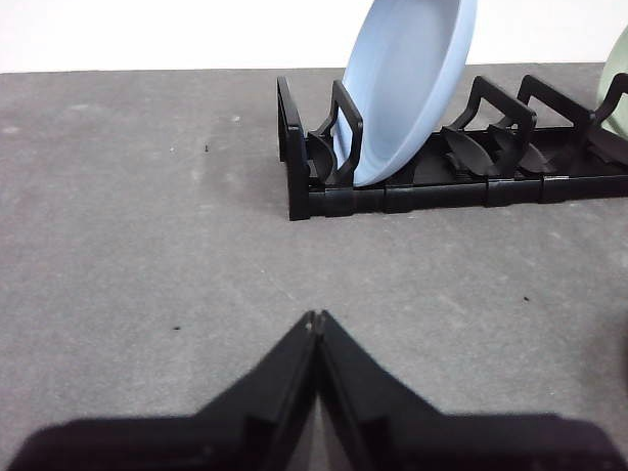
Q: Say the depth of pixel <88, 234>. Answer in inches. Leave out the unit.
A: 13.7
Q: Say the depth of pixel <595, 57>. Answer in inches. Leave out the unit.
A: 29.5
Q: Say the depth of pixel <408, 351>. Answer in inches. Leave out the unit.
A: 10.4
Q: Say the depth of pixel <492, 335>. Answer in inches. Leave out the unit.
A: 10.9
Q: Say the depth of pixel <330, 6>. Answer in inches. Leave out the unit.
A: 26.1
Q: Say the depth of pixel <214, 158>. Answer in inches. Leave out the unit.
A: 17.9
